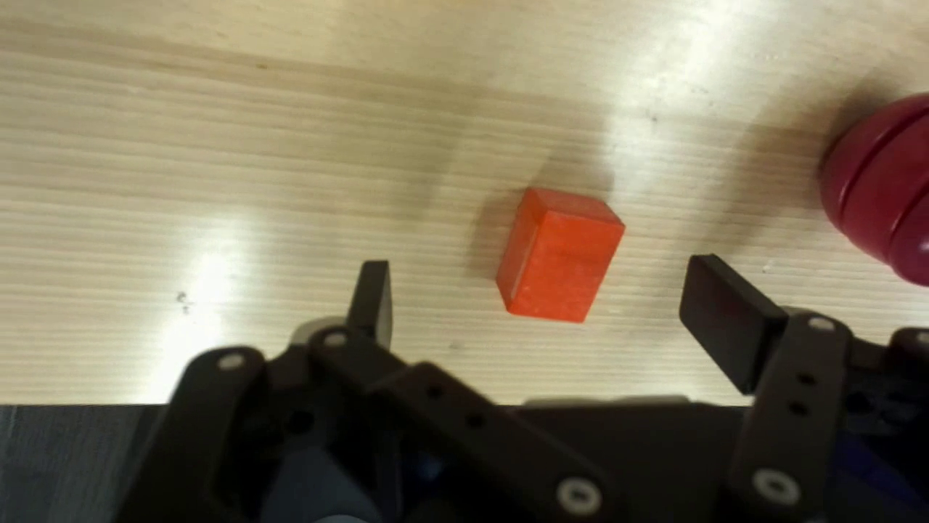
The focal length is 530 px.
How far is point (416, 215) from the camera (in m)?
0.19
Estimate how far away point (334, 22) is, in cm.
15.8
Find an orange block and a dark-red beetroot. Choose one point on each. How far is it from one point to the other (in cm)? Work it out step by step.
Orange block: at (566, 262), depth ≈ 18.0 cm
Dark-red beetroot: at (889, 192), depth ≈ 16.6 cm
Offset across the image ≈ 10.0 cm
Depth offset = 18.0 − 16.6 = 1.4 cm
Distance = √(offset across the image² + depth offset²) = √(10.0² + 1.4²) = 10.1 cm
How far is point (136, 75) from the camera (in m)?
0.16
